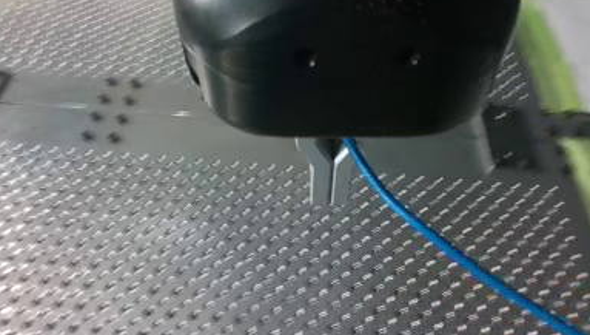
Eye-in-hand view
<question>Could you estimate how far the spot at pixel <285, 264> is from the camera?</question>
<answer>Approximately 44 cm</answer>
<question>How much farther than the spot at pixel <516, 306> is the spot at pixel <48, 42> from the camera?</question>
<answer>Approximately 21 cm</answer>
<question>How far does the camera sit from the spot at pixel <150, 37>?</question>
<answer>Approximately 64 cm</answer>
